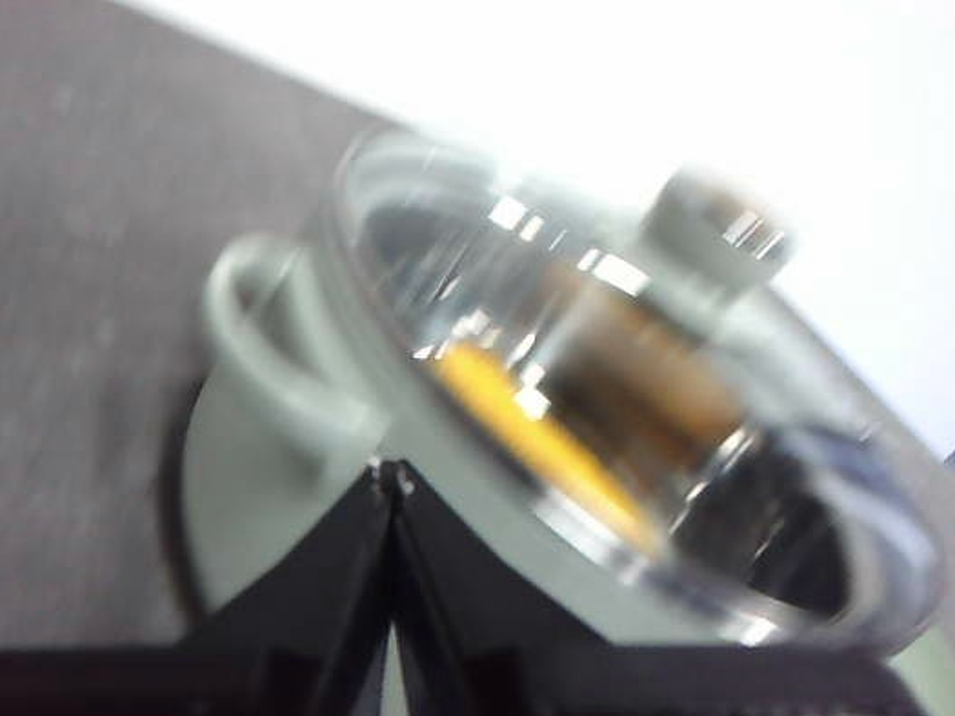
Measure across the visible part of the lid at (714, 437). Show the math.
Actual size ≈ 23.3 cm
Edges: (485, 159), (888, 648)
Size in pixels = √((888 - 485)² + (648 - 159)²) = 634 px
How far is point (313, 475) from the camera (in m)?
0.22
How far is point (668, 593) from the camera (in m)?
0.20
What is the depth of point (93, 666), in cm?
5.6
